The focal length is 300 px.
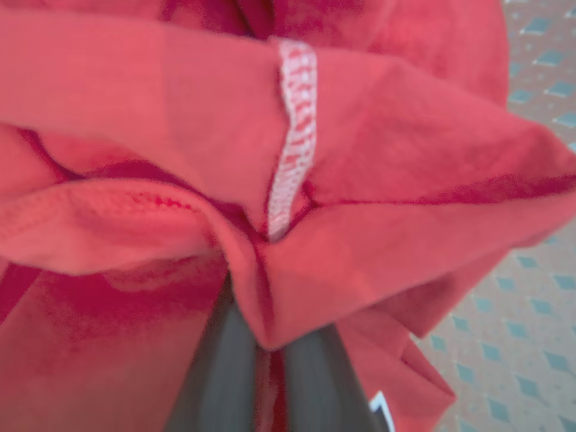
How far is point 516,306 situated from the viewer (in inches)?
8.38

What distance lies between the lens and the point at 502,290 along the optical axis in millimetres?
211

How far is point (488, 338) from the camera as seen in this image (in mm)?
217

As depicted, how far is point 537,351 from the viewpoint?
21.4 centimetres

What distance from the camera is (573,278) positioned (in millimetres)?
207

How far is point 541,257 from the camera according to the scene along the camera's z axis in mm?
205

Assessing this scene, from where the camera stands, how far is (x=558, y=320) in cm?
21.3

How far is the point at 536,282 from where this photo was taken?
20.9 centimetres
